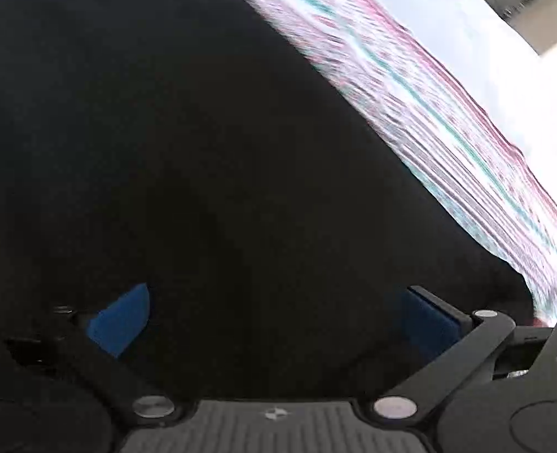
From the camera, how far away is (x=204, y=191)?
8.32 inches

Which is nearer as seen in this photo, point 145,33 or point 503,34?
point 145,33

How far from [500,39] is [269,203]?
39.98 inches

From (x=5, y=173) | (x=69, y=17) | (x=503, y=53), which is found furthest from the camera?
(x=503, y=53)

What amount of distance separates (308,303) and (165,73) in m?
0.15

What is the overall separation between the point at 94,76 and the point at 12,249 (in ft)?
0.34

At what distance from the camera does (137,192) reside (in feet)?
0.62

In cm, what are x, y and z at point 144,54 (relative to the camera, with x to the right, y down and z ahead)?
(-8.1, -10.2, 22.1)

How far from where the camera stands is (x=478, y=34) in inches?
30.16

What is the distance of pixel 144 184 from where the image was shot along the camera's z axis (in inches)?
7.63

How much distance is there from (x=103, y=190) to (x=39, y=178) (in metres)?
0.03

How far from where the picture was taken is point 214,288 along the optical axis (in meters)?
0.20

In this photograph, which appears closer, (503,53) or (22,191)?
(22,191)

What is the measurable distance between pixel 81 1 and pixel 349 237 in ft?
0.74

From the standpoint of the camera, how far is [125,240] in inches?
7.04

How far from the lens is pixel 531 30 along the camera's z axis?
1906 mm

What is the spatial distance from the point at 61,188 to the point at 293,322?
0.429 feet

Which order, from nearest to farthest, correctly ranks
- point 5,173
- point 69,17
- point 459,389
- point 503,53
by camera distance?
point 459,389 → point 5,173 → point 69,17 → point 503,53

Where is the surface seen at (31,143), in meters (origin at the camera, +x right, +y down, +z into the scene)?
(-0.117, -0.037, 0.166)

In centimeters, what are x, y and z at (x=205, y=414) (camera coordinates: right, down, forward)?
(-1.2, 3.1, 6.1)

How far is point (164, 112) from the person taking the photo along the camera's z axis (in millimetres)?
214

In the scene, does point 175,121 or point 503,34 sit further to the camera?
point 503,34

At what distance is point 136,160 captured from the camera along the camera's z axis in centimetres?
19.5
